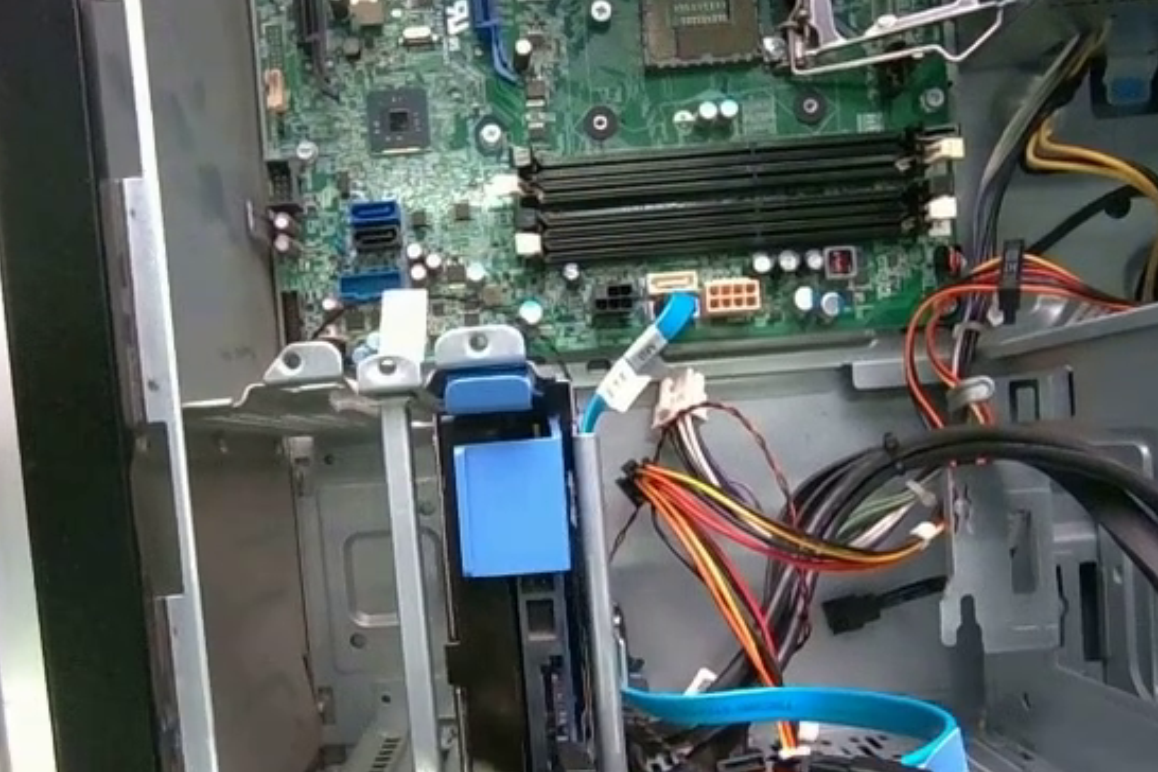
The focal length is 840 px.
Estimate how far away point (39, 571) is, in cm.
14.7
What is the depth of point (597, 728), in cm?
17.1
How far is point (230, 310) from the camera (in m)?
0.258
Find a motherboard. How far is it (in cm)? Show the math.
Pixel: (554, 153)
Opposite edges: (268, 167), (946, 167)
Size in the image = 946 - 268 = 678 px
Real size ~ 23.4 cm
Depth = focal length * real size / size in the image = 840 * 23.4 / 678 = 29.0 cm
